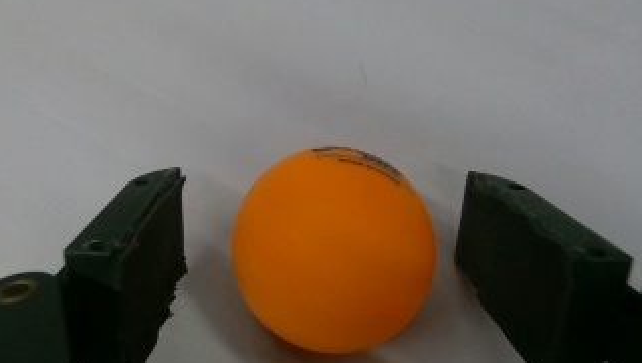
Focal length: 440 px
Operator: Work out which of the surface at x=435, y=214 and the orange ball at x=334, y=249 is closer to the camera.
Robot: the orange ball at x=334, y=249
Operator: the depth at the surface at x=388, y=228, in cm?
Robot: approx. 7.9 centimeters
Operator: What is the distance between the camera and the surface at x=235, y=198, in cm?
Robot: approx. 11.3 centimeters
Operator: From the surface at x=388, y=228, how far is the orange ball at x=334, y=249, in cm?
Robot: approx. 1.0 centimeters
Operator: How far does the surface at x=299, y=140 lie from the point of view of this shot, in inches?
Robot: approx. 4.8 inches
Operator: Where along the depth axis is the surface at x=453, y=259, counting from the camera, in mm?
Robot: approx. 103 millimeters
